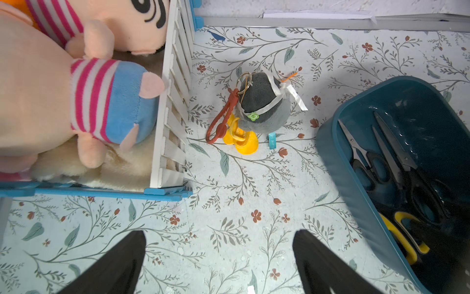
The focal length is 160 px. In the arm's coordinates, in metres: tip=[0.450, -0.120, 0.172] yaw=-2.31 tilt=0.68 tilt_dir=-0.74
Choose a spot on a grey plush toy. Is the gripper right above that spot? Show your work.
Grey plush toy: pixel (260, 95)
Spot straight below the gripper: (224, 204)
Offset right in the image ≈ 0.046 m
Offset up in the image ≈ 0.129 m
Image right, in the arm's axes = (cos(yaw), sin(yaw)) = (cos(-2.31), sin(-2.31)) = (-0.674, -0.739)
Image up, in the arm's axes = (-sin(yaw), cos(yaw)) = (0.739, -0.674)
Move = offset right * image right + offset up * image up = 0.046 * (-0.674, -0.739) + 0.129 * (0.739, -0.674) = (0.064, -0.121) m
New position = tip + move = (0.450, -0.120) + (0.064, -0.121) = (0.514, -0.241) m
Distance to move = sqrt(0.064^2 + (-0.121)^2) = 0.137 m
Lined up (within 0.02 m)? 0.137 >= 0.02, so no
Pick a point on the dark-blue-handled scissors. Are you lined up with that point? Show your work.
Dark-blue-handled scissors: pixel (368, 168)
Spot straight below the gripper: (224, 204)
Offset right in the image ≈ 0.224 m
Offset up in the image ≈ 0.047 m
Image right, in the arm's axes = (cos(yaw), sin(yaw)) = (cos(-2.31), sin(-2.31)) = (-0.674, -0.739)
Image up, in the arm's axes = (-sin(yaw), cos(yaw)) = (0.739, -0.674)
Move = offset right * image right + offset up * image up = 0.224 * (-0.674, -0.739) + 0.047 * (0.739, -0.674) = (-0.116, -0.197) m
New position = tip + move = (0.450, -0.120) + (-0.116, -0.197) = (0.334, -0.317) m
Distance to move = sqrt((-0.116)^2 + (-0.197)^2) = 0.229 m
Lined up (within 0.02 m)? 0.229 >= 0.02, so no
